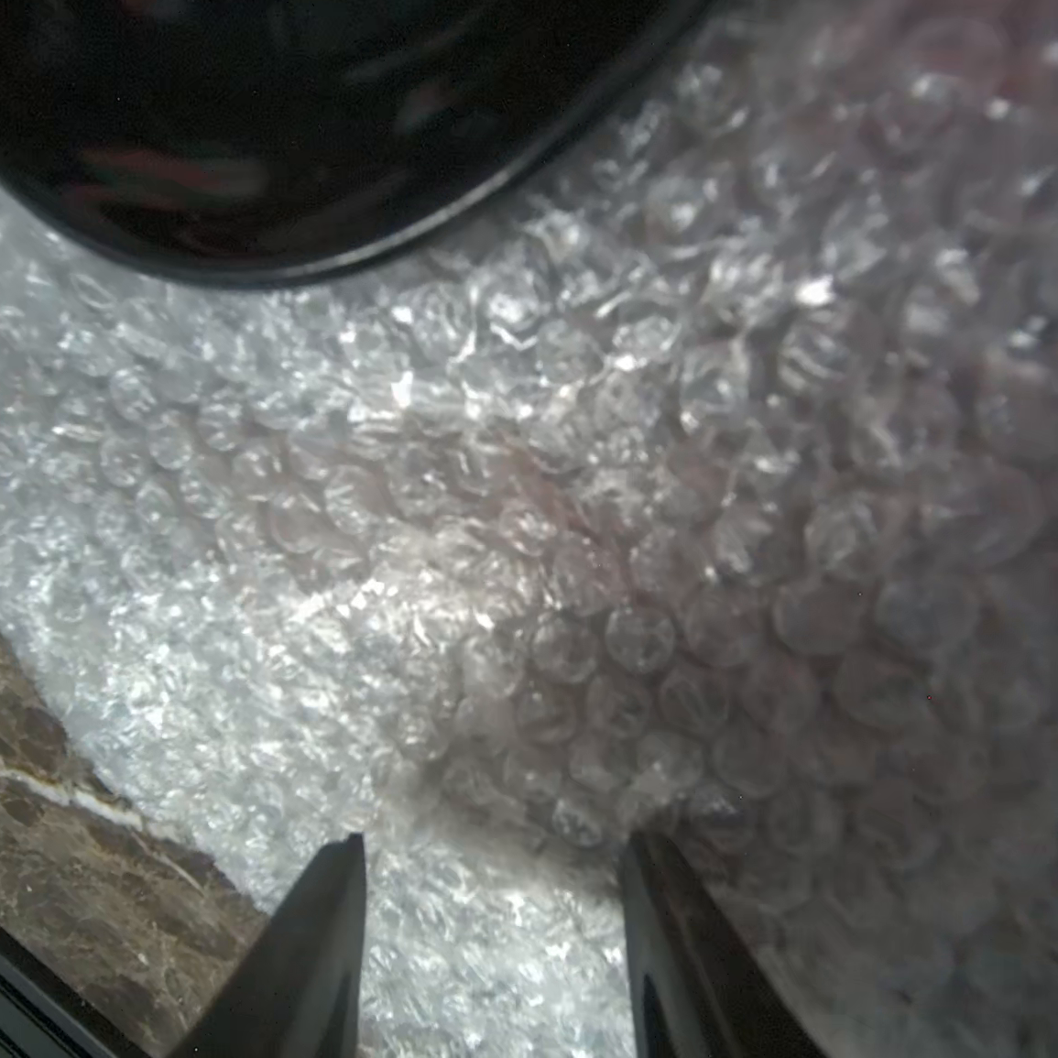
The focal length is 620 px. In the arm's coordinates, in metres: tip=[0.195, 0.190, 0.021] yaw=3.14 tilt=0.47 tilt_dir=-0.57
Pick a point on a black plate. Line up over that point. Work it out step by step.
Black plate: at (75, 59)
Where the gripper would land: (510, 835)
Offset right in the picture ≈ -0.062 m
Offset up in the picture ≈ 0.112 m
Picture right, in the arm's axes = (cos(yaw), sin(yaw)) = (cos(3.14), sin(3.14)) = (-1.000, 0.002)
Picture up, in the arm's axes = (-sin(yaw), cos(yaw)) = (-0.002, -1.000)
Move = offset right × picture right + offset up × picture up = -0.062 × (-1.000, 0.002) + 0.112 × (-0.002, -1.000) = (0.062, -0.112) m
New position = tip + move = (0.195, 0.190) + (0.062, -0.112) = (0.257, 0.078) m
Distance to move = √(0.062² + (-0.112)²) = 0.128 m
Lined up already (within 0.02 m)? 0.128 ≥ 0.02, so no
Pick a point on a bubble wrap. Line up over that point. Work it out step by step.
Bubble wrap: at (801, 506)
Where the gripper would land: (510, 835)
Offset right in the picture ≈ 0.038 m
Offset up in the picture ≈ 0.056 m
Picture right, in the arm's axes = (cos(yaw), sin(yaw)) = (cos(3.14), sin(3.14)) = (-1.000, 0.002)
Picture up, in the arm's axes = (-sin(yaw), cos(yaw)) = (-0.002, -1.000)
Move = offset right × picture right + offset up × picture up = 0.038 × (-1.000, 0.002) + 0.056 × (-0.002, -1.000) = (-0.038, -0.056) m
New position = tip + move = (0.195, 0.190) + (-0.038, -0.056) = (0.157, 0.134) m
Distance to move = √((-0.038)² + (-0.056)²) = 0.068 m
Lined up already (within 0.02 m)? 0.068 ≥ 0.02, so no
